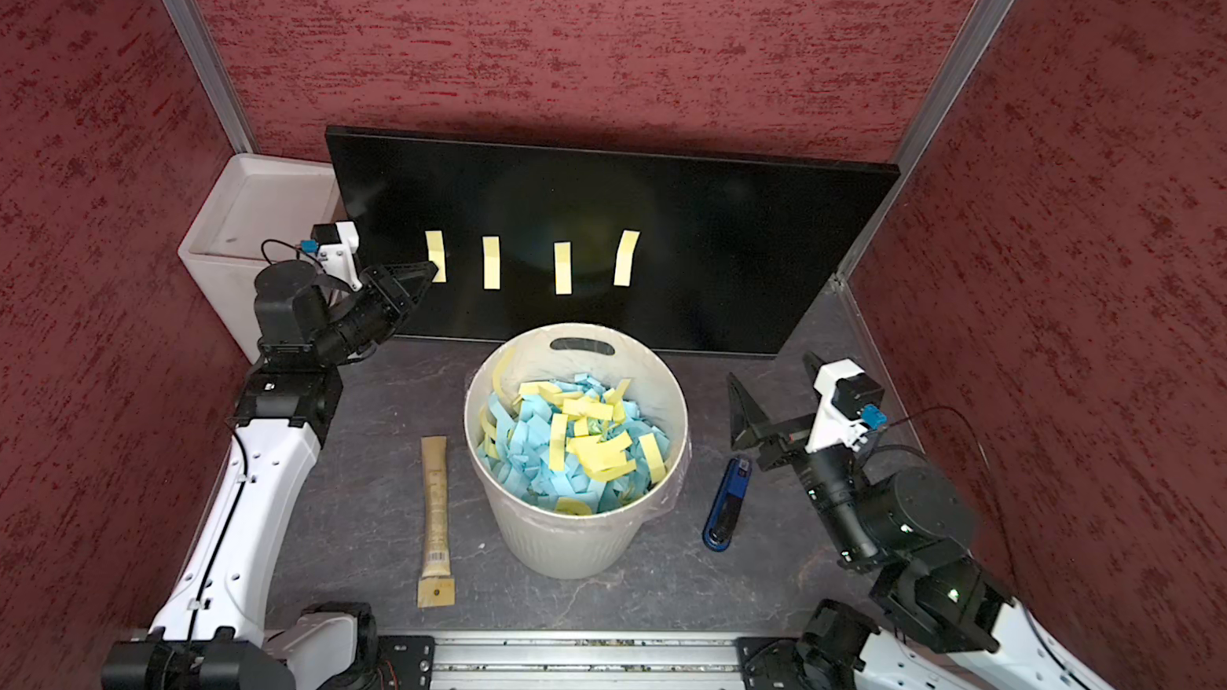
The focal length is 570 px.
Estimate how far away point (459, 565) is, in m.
0.841
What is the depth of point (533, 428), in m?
0.755
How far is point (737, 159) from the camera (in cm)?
61.2
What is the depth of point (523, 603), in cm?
80.8
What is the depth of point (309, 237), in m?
0.662
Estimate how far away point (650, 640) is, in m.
0.788
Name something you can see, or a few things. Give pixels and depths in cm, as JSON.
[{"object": "aluminium base rail", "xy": [499, 670], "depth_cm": 76.8}, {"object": "pile of discarded notes", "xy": [576, 444], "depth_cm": 70.2}, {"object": "black flat monitor", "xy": [688, 246], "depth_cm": 123.6}, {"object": "white plastic drawer unit", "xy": [258, 215], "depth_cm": 98.8}, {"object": "beige plastic waste bin", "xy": [554, 544], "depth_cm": 68.7}]
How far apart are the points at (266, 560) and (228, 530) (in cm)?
3.8
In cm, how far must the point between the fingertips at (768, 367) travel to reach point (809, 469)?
12.0
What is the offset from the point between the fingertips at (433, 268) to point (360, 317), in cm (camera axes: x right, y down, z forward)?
-6.0, 6.1, -9.7
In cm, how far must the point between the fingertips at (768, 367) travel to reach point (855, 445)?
13.1
